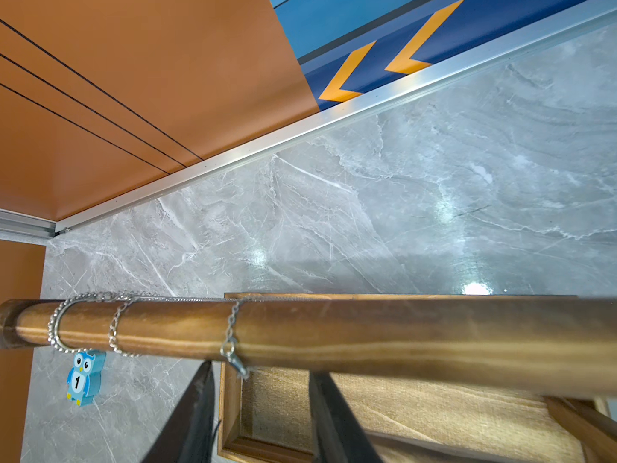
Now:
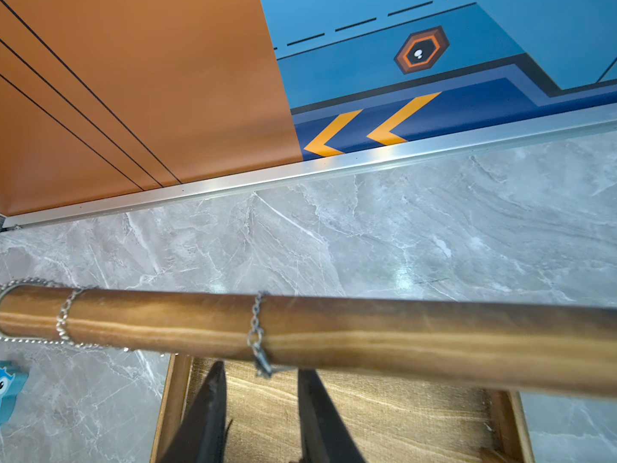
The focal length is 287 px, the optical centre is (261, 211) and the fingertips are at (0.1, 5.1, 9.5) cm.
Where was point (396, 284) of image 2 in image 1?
[433, 221]
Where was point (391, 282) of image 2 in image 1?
[429, 219]
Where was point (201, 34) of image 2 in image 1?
[190, 1]
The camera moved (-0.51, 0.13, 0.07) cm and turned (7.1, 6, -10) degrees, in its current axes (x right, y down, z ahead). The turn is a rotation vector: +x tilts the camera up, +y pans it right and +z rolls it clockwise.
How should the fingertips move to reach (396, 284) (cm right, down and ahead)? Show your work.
Same point in image 1: (433, 221)
Lens distortion: small
With the camera's turn undone = (433, 221) rotated by (-7.1, -6, 10) degrees = (390, 282)
Parallax in x = 390 − 396 = -6 px, too small to triangulate
Depth by eye ≈ 30.1 cm
Right of the camera ≈ 14.1 cm
Down from the camera ≈ 7.1 cm
From the fingertips = (right, down, depth) − fingertips = (14.1, 7.1, 30.1) − (0.1, 5.1, 9.5) = (14.0, 2.0, 20.6) cm
Would closing now pinch that exact spot? no
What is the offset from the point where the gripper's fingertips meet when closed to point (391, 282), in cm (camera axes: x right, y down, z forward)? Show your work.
Same point in image 1: (429, 219)
Lens distortion: small
With the camera's turn undone = (429, 219) rotated by (-7.1, -6, 10) degrees = (387, 279)
Parallax in x = 387 − 391 = -4 px, too small to triangulate
Depth by eye ≈ 30.4 cm
Right of the camera ≈ 13.8 cm
Down from the camera ≈ 6.9 cm
From the fingertips = (right, down, depth) − fingertips = (13.8, 6.9, 30.4) − (0.1, 5.1, 9.5) = (13.7, 1.8, 20.9) cm
Would closing now pinch that exact spot? no
